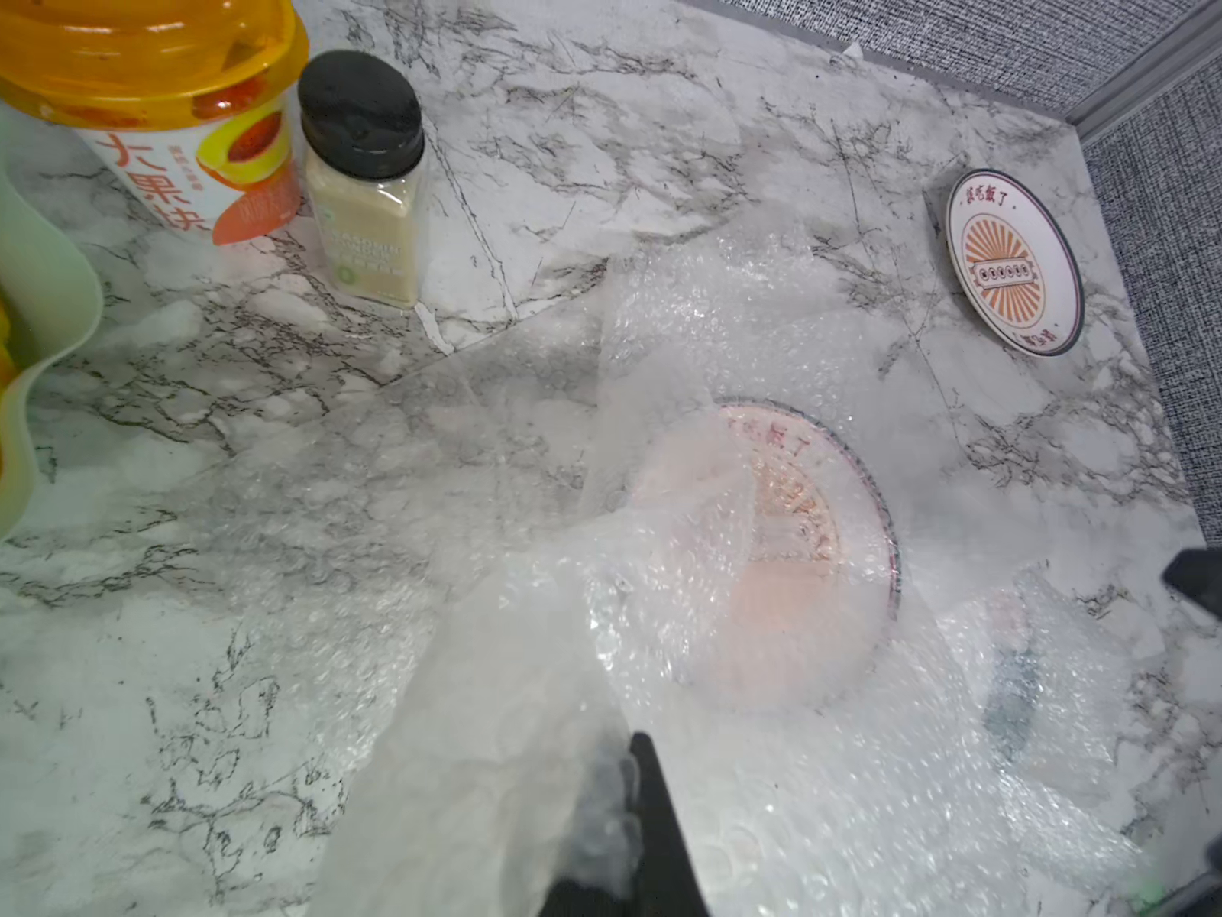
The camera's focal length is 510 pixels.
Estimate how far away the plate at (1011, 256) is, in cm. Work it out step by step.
Physical size ≈ 17.9 cm
Edges: (972, 172), (1056, 355)
Size in the image = √((1056 − 972)² + (355 − 172)²) = 201 px
Depth = focal length × physical size / size in the image = 510 × 17.9 / 201 = 45.4 cm
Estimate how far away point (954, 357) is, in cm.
43.6
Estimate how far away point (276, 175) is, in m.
0.236
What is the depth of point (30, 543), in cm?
21.0
